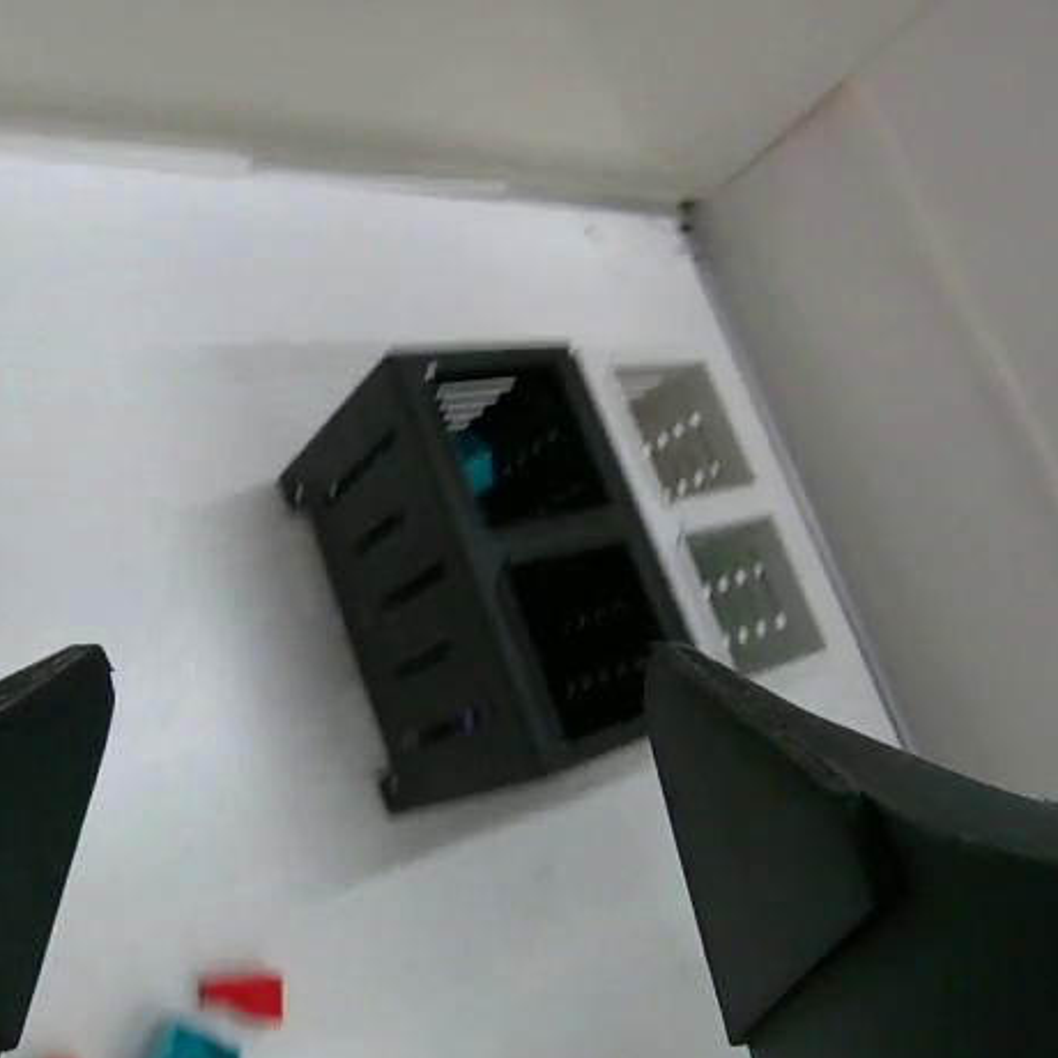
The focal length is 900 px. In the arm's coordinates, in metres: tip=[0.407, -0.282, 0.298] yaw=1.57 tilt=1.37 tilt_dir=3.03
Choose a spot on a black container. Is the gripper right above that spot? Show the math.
Black container: at (495, 573)
Spot straight below the gripper: (71, 869)
Error right in the picture ≈ 0.128 m
Error up in the picture ≈ 0.107 m
Picture right, in the arm's axes = (cos(yaw), sin(yaw)) = (cos(1.57), sin(1.57)) = (0.001, 1.000)
Picture up, in the arm's axes = (-sin(yaw), cos(yaw)) = (-1.000, 0.001)
Move = error right * picture right + error up * picture up = 0.128 * (0.001, 1.000) + 0.107 * (-1.000, 0.001) = (-0.107, 0.128) m
Target = tip + move = (0.407, -0.282) + (-0.107, 0.128) = (0.300, -0.154) m
Distance to move = sqrt((-0.107)^2 + 0.128^2) = 0.167 m
Lined up (within 0.02 m)? 0.167 >= 0.02, so no
